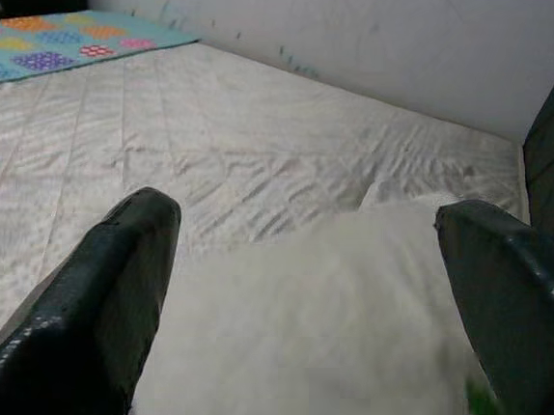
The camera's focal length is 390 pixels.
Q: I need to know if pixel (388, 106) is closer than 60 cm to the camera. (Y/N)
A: N
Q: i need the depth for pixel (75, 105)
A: about 89.9 cm
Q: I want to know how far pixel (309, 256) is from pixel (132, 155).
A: about 50.7 cm
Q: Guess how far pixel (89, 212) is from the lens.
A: about 61.4 cm
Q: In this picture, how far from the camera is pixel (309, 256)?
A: about 38.8 cm
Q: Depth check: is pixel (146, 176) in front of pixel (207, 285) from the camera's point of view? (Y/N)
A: N
